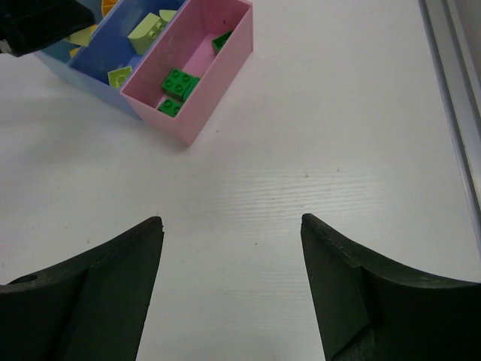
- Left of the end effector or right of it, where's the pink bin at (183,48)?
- That's left.
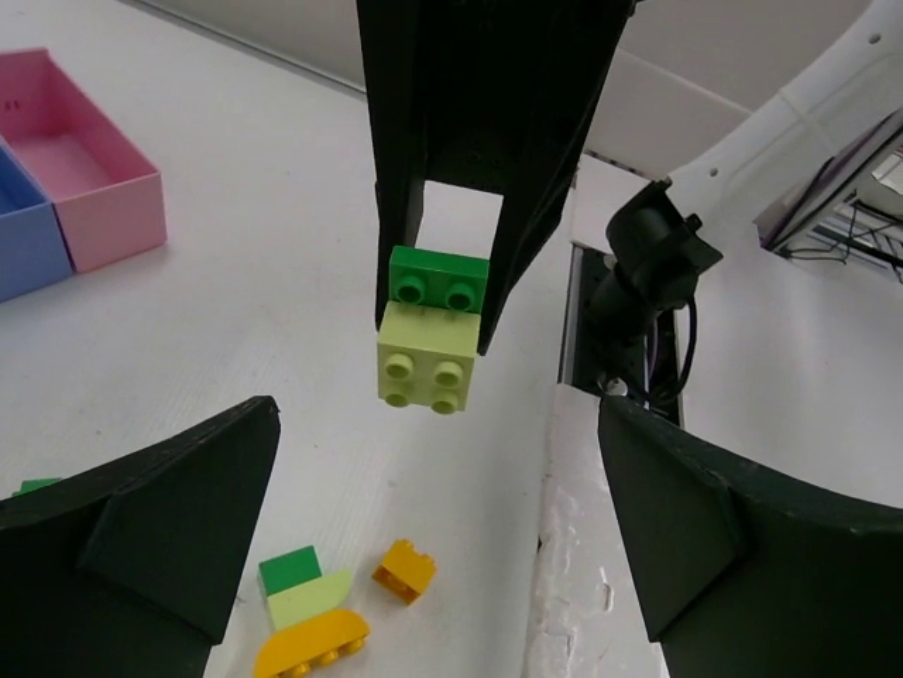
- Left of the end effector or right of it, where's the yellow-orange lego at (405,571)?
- That's left.
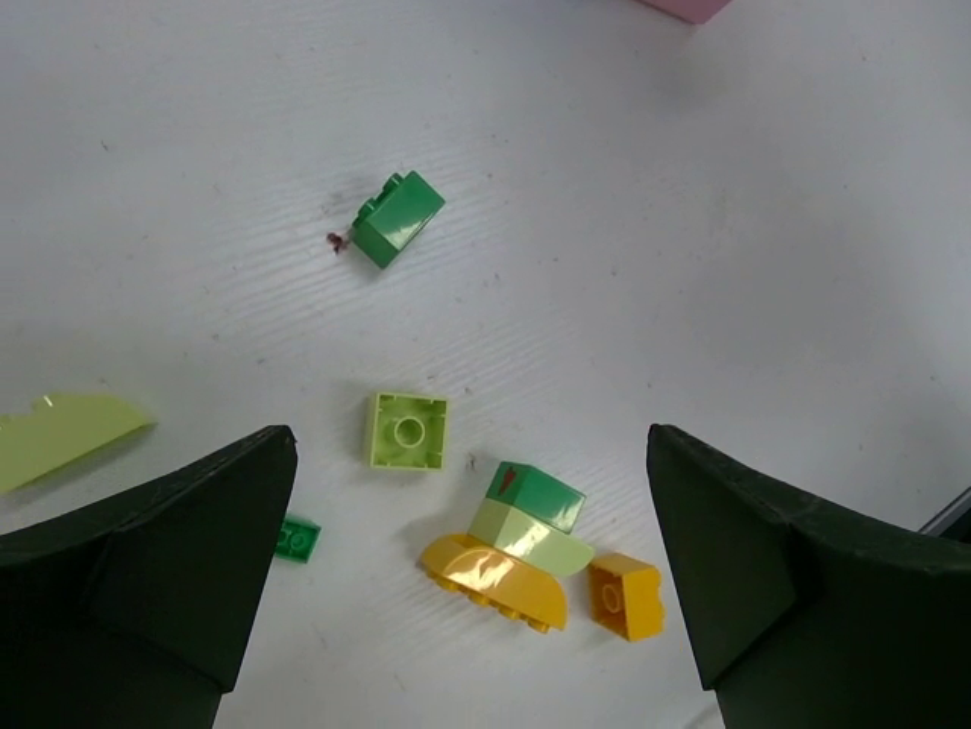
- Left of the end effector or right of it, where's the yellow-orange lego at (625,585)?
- That's right.
